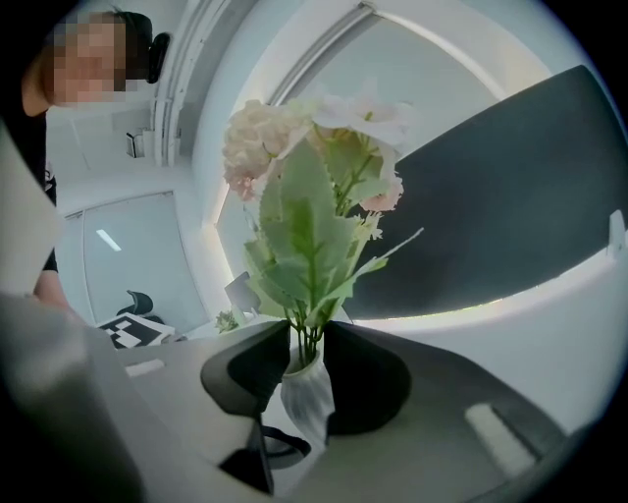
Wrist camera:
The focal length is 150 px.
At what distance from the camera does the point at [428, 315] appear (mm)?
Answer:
approximately 192 mm
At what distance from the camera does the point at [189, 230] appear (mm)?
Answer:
approximately 1344 mm
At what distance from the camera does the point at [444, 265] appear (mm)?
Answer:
approximately 162 mm
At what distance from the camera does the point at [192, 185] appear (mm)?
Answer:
approximately 1455 mm
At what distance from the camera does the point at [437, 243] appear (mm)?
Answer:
approximately 161 mm
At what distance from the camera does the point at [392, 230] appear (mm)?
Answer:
approximately 198 mm
